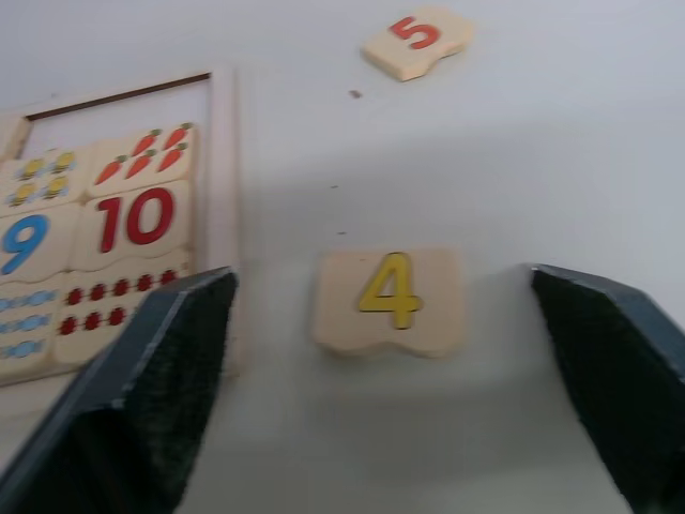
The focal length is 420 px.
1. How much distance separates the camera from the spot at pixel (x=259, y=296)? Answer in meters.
Somewhere near 0.111 m.
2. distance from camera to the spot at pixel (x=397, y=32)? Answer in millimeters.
Roughly 160 mm from the viewpoint.
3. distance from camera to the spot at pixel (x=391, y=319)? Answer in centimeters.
The camera is 10.1 cm from the spot at pixel (x=391, y=319).
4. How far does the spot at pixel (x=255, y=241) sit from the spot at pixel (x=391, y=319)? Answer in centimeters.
4.6 cm or so.
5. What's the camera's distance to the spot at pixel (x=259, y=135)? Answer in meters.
0.144 m from the camera.
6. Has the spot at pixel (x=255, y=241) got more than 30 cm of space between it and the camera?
no
